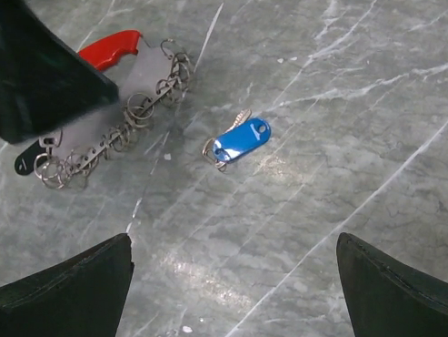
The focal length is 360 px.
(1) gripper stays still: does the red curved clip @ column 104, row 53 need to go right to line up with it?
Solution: yep
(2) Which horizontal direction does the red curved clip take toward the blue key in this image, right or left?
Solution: right
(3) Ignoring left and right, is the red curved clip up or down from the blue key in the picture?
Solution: up
